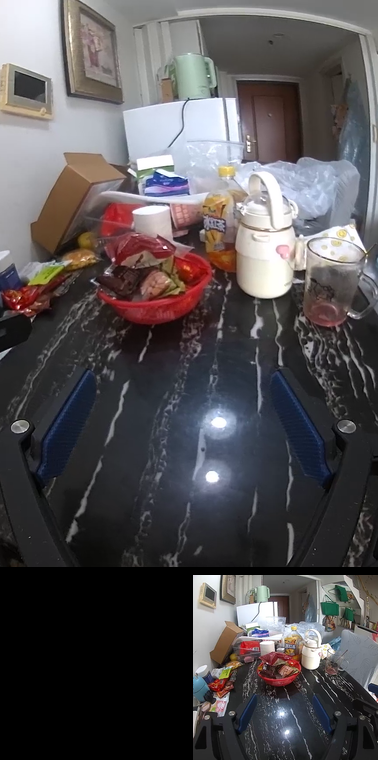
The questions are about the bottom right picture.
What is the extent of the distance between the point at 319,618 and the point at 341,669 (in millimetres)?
1801

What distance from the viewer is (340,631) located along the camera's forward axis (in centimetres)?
188.5

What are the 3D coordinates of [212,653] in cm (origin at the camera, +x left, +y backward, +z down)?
(45.8, -44.1, -9.2)

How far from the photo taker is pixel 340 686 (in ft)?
1.136

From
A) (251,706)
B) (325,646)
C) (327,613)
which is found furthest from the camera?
(327,613)

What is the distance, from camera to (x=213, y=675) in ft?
1.239

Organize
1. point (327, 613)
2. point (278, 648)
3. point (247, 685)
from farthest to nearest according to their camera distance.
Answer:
point (327, 613) → point (278, 648) → point (247, 685)

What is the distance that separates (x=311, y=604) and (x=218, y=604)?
2118 millimetres

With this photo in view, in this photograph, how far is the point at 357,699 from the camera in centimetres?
10.0

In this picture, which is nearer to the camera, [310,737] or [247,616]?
[310,737]

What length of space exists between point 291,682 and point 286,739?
235 mm

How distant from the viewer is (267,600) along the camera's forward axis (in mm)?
935

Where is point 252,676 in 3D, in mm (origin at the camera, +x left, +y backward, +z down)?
(160, -428, 41)

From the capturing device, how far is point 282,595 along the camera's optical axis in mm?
2979

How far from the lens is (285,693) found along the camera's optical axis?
1.098 ft

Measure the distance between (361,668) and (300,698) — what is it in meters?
0.552

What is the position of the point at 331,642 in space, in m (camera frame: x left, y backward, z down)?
(-0.896, -1.628, -0.503)

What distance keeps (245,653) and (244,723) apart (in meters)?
0.547

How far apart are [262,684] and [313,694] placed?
0.689ft

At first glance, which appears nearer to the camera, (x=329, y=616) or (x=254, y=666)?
(x=254, y=666)

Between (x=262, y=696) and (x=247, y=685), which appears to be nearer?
(x=262, y=696)

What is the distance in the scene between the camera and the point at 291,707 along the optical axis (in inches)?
10.94

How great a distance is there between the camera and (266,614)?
3.203 feet
